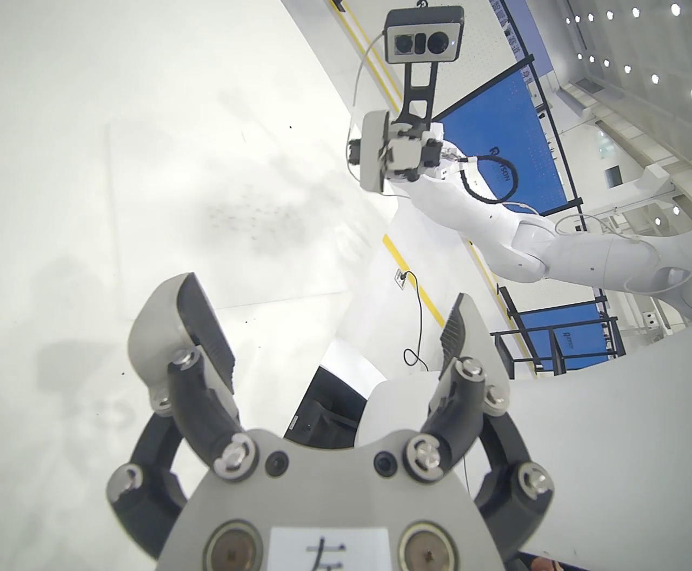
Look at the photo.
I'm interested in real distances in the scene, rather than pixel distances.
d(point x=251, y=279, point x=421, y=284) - 82 inches
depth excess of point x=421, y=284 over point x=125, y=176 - 78 inches
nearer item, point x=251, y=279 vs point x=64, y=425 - point x=64, y=425
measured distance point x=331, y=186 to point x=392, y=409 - 17 inches
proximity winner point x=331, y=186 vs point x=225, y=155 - point x=225, y=155
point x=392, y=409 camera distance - 18 inches
